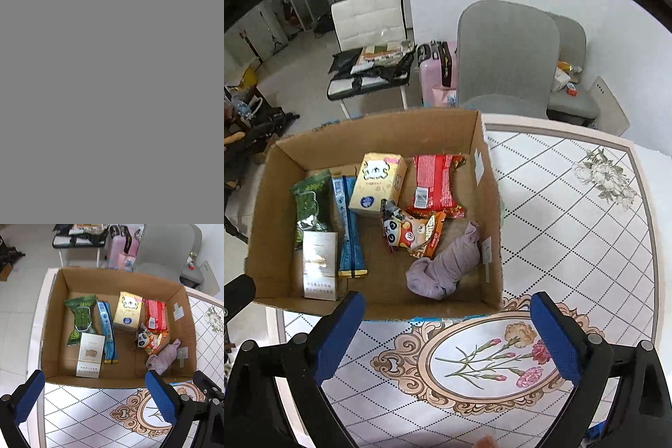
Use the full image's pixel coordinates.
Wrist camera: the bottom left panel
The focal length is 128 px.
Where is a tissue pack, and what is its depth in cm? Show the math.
Pixel: (127, 310)
Edges: (116, 309), (140, 314)
Span in pixels = sqrt((140 - 116)**2 + (314 - 309)**2) = 25 px
Physical span ~ 6.2 cm
Depth = focal length * physical span / span in pixels = 128 * 6.2 / 25 = 31.7 cm
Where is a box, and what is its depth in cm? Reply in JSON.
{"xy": [54, 325], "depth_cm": 27.8}
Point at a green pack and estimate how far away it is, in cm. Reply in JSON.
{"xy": [82, 317], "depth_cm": 30.0}
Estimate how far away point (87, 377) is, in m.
0.295
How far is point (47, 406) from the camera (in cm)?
29.7
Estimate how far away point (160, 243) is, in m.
0.591
